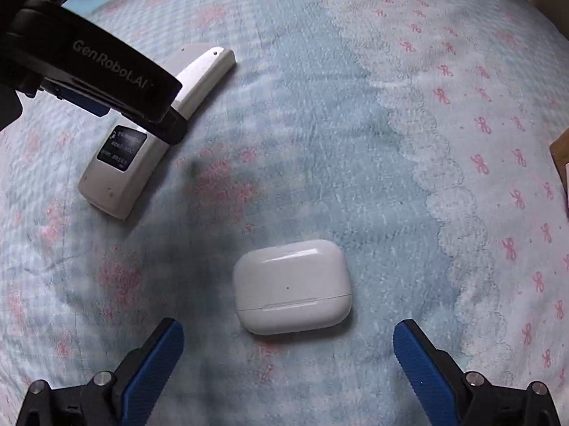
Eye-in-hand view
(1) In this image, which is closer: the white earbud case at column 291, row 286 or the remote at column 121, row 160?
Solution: white earbud case
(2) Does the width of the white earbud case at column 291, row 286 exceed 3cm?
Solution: Yes.
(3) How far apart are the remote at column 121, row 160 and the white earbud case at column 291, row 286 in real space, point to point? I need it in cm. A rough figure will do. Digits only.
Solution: 14
